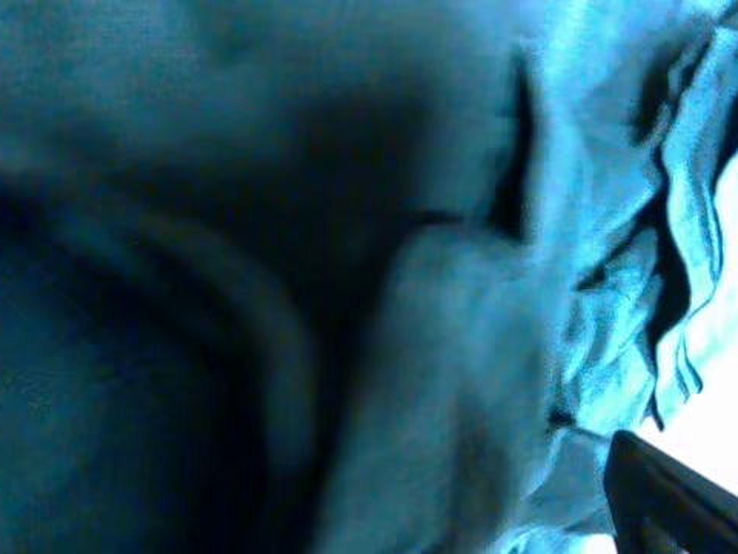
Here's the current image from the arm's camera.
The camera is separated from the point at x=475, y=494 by 12.7 centimeters.
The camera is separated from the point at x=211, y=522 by 11.1 centimeters.
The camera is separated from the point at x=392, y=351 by 11.8 centimeters.
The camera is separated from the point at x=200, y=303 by 10.3 centimeters.
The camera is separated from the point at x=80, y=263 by 9.0 centimeters.
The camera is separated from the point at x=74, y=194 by 8.6 centimeters.
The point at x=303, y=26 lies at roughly 10.4 centimeters from the camera.
